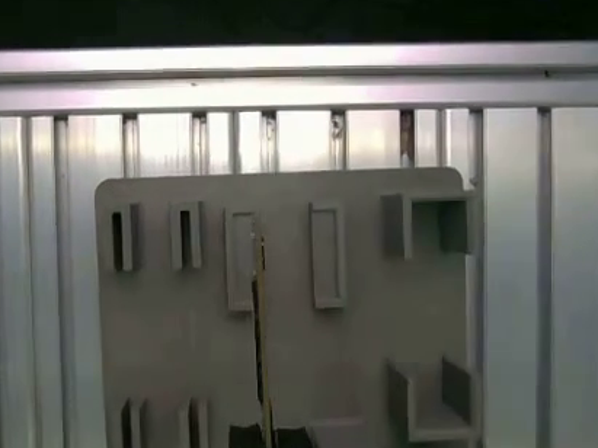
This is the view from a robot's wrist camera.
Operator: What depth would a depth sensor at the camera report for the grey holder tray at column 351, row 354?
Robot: Roughly 33.0 centimetres
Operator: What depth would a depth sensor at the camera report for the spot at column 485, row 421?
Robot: Roughly 34.9 centimetres
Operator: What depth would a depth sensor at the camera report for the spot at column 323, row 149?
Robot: Roughly 33.4 centimetres
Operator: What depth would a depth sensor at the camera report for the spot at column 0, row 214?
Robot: Roughly 31.6 centimetres
